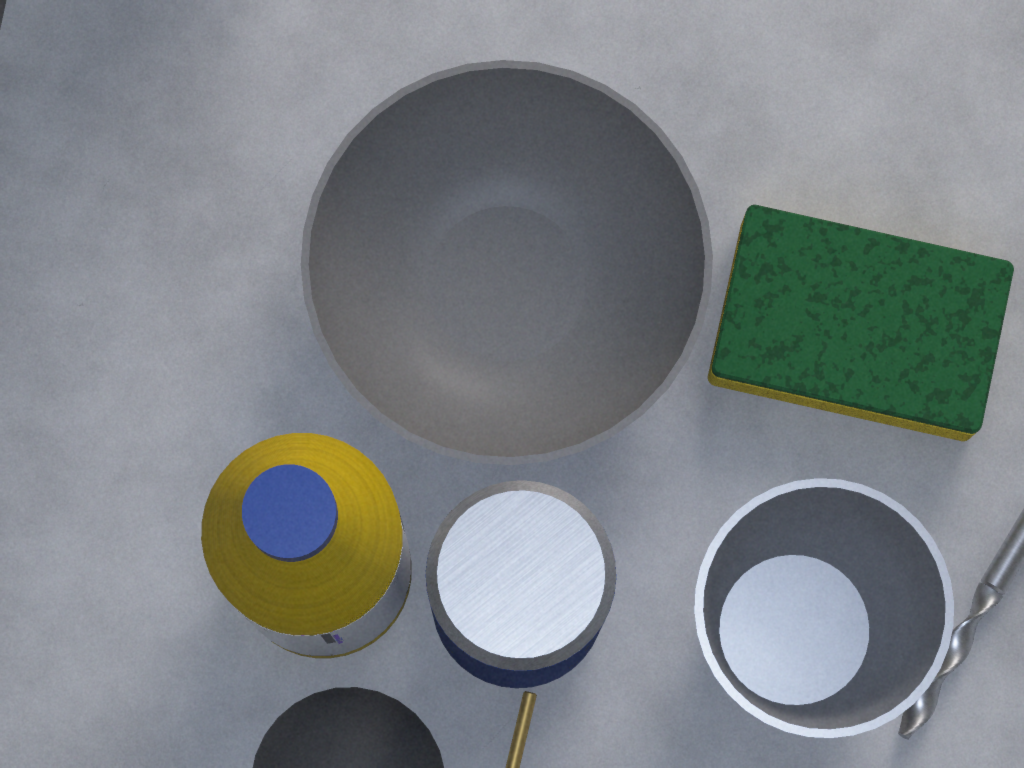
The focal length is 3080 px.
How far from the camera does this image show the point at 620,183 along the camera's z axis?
1188 millimetres

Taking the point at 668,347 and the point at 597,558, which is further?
the point at 668,347

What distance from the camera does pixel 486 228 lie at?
1.199 metres

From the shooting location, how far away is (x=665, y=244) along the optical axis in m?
1.179

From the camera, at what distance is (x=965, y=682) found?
117.8cm

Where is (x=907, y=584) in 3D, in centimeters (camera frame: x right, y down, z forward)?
(14.3, 7.3, 111.4)

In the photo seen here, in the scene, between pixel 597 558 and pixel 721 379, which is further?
pixel 721 379

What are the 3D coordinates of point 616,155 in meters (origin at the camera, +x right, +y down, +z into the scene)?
(0.040, -0.088, 1.183)

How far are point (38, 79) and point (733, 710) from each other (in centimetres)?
36.7

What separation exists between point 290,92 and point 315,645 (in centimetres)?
23.5

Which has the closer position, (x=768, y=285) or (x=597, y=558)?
(x=597, y=558)

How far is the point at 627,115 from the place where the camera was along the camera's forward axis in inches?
45.80

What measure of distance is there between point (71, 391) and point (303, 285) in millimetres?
111

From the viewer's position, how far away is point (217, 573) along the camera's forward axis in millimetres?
1033

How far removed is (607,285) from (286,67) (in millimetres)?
154

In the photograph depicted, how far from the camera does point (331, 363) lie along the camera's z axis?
1143 mm

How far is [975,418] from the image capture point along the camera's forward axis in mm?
1164
